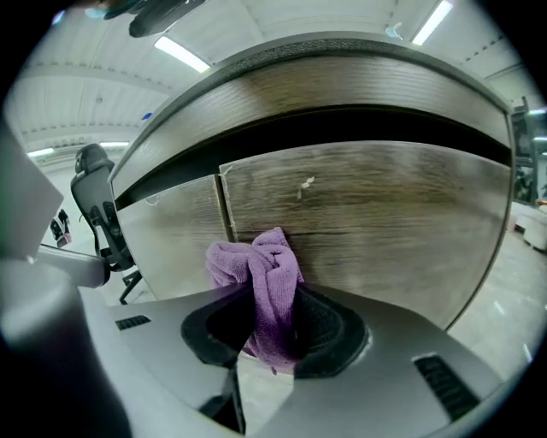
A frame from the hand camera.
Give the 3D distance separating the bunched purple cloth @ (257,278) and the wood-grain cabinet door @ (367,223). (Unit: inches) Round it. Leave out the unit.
4
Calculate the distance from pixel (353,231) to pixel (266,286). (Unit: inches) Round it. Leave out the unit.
3
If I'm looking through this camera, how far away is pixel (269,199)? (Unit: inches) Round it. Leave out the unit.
4
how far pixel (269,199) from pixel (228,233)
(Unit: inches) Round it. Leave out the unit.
2
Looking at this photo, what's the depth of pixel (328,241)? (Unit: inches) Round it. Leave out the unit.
4
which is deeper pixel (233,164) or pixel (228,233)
pixel (228,233)
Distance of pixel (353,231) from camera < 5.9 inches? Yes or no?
yes
